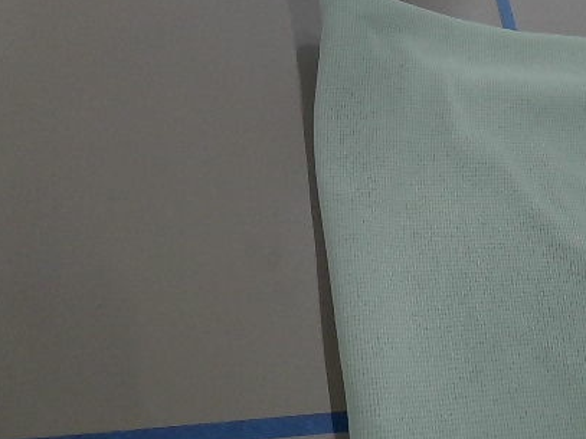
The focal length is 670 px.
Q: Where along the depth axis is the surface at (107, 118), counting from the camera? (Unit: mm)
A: around 369 mm
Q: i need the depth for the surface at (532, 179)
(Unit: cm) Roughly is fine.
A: around 40 cm
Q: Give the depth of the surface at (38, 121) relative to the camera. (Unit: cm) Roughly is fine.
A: around 36 cm
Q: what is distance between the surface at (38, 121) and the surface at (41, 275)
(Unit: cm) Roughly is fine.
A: around 9 cm
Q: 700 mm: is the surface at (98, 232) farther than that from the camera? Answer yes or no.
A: no
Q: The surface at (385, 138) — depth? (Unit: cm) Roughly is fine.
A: around 39 cm
